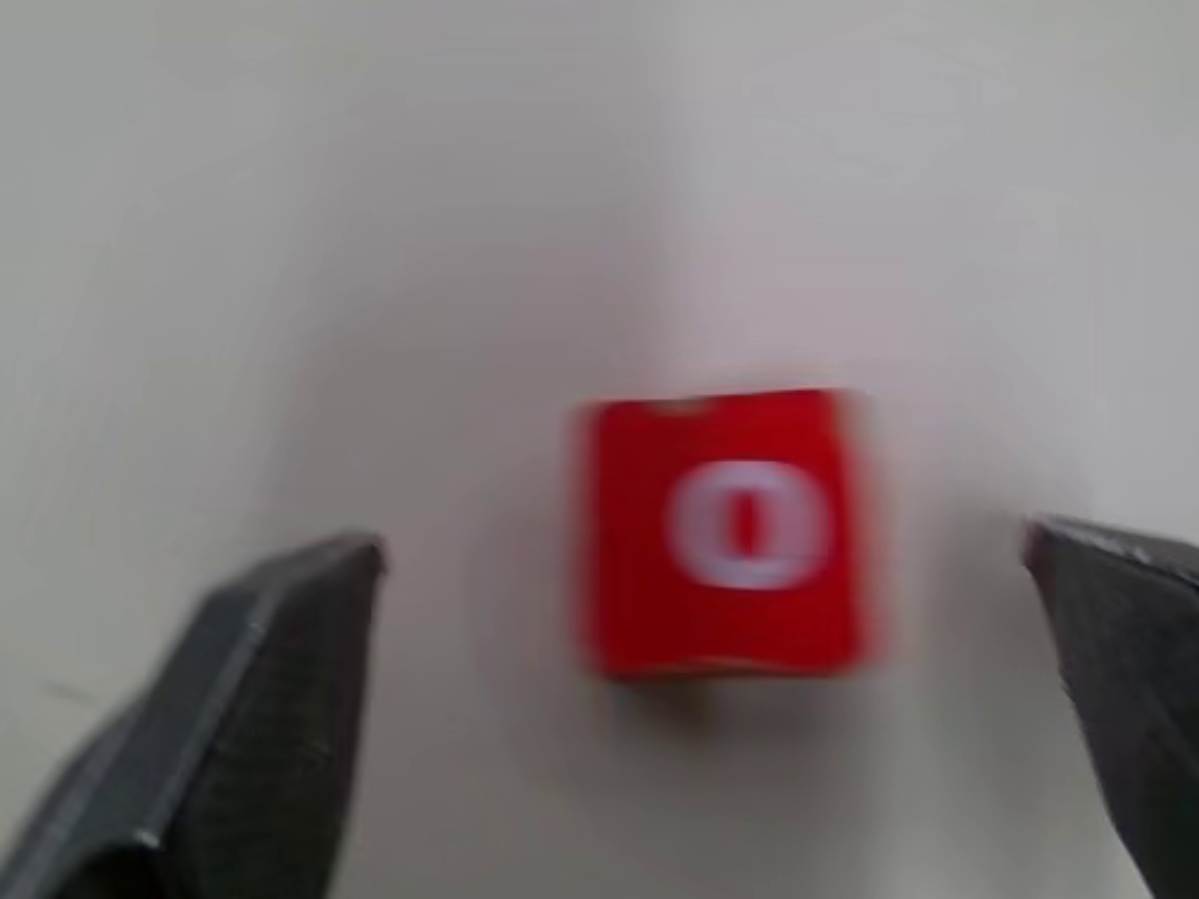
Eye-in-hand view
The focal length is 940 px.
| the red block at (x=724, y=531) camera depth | 10 centimetres |
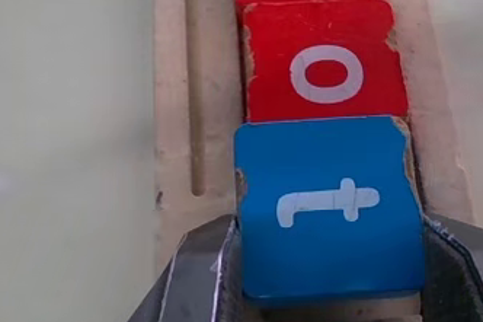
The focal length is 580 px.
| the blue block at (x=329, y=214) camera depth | 9 centimetres |
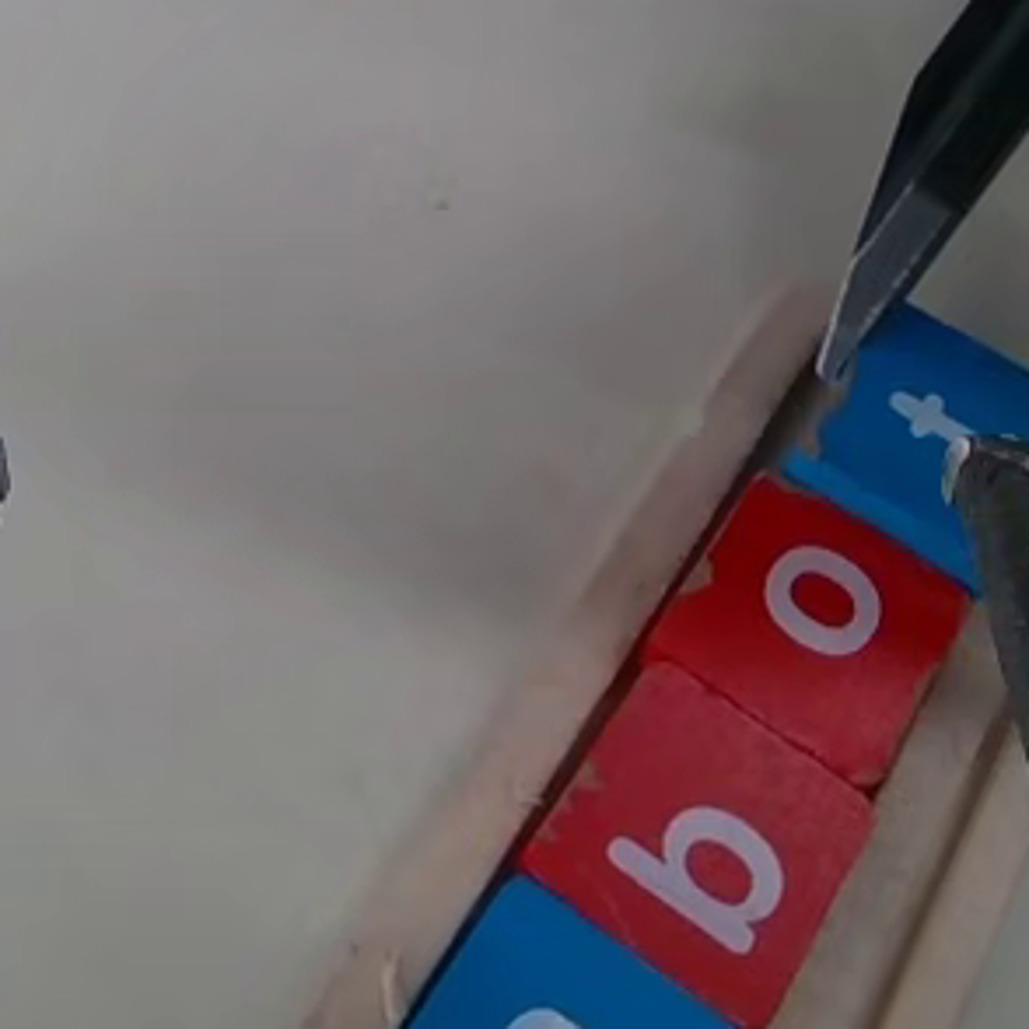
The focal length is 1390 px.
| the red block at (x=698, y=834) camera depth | 16 centimetres |
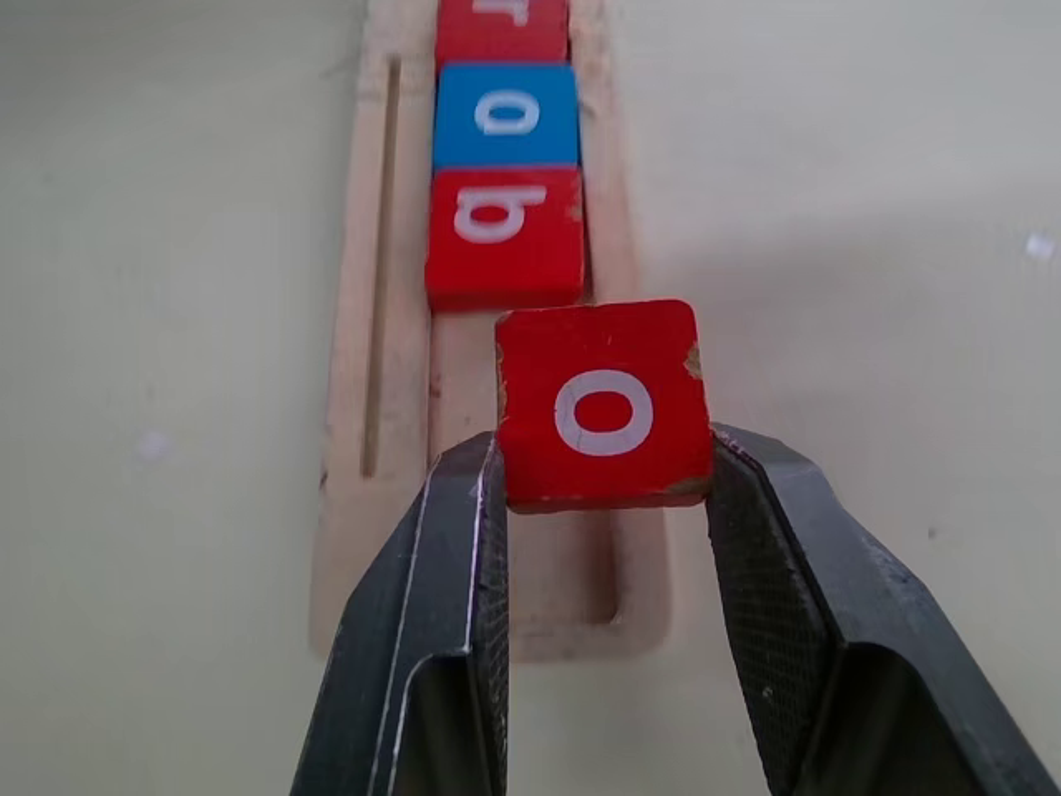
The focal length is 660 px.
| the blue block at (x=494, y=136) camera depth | 14 centimetres |
